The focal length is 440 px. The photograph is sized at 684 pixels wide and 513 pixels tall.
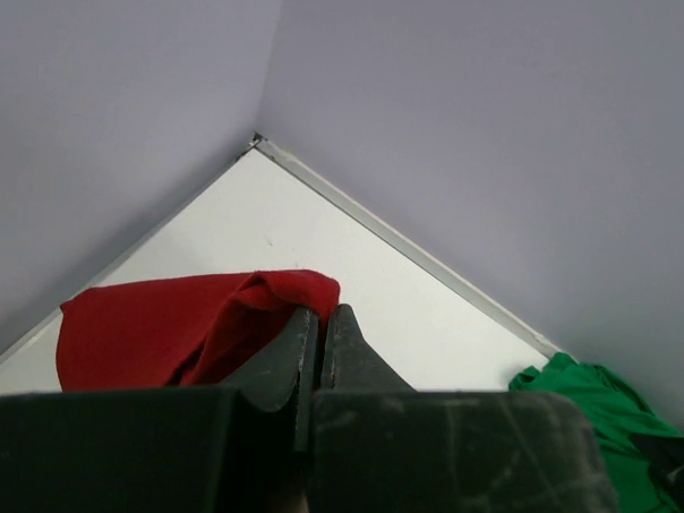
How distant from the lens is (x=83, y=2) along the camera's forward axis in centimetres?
33.5

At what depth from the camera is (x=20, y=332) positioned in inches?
19.99

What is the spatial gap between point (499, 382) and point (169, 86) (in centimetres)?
61.6

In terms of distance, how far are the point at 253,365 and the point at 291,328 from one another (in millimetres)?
26

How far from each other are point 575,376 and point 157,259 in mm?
664

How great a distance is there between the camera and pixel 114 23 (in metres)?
0.371

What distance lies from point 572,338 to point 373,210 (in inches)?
15.72

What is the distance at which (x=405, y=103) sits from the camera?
1.937 feet

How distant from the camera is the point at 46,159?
0.399m

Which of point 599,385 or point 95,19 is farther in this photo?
point 599,385

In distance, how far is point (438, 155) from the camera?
62.1 cm

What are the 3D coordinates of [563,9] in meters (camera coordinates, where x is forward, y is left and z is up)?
(0.429, -0.217, 0.241)

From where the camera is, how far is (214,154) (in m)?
0.698

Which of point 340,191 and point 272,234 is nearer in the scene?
point 272,234

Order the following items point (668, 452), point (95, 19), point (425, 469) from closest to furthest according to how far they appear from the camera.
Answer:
1. point (425, 469)
2. point (95, 19)
3. point (668, 452)

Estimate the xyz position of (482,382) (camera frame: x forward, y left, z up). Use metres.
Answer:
(0.678, -0.218, -0.194)

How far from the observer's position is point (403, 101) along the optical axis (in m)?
0.590

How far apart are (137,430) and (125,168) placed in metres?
0.549

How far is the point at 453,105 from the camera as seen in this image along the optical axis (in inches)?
21.94

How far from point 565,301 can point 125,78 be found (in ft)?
2.173

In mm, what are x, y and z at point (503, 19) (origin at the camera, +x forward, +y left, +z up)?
(462, -169, 248)

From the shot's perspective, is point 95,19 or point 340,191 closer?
point 95,19

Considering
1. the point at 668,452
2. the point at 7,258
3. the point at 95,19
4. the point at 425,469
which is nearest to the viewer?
the point at 425,469
